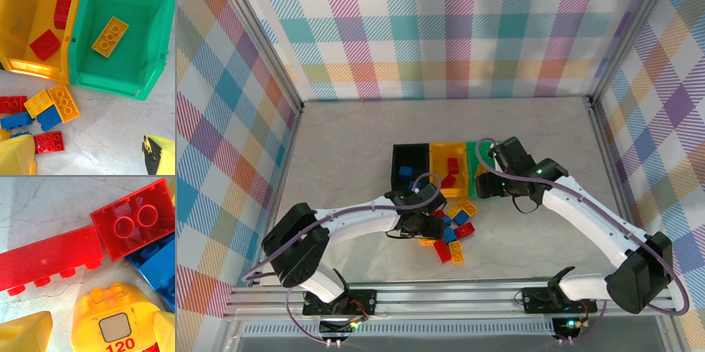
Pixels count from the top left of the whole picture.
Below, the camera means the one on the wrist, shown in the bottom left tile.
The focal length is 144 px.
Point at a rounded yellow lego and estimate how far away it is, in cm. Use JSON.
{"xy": [114, 319], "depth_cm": 8.9}
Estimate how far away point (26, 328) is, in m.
0.068
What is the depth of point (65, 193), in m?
0.097
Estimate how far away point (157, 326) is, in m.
0.088
